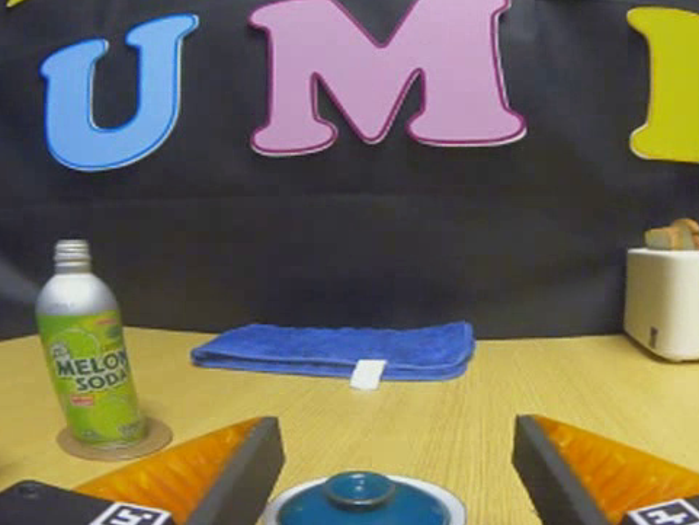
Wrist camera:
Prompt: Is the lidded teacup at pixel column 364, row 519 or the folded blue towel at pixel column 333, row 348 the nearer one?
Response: the lidded teacup

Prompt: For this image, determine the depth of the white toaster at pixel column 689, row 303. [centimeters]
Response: 37.6 centimeters

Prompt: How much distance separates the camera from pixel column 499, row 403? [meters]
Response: 0.370 meters

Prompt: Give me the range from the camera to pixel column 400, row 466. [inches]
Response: 10.5 inches

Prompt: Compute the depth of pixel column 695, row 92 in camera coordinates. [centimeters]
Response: 43.4 centimeters

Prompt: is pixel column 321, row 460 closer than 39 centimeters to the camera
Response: yes

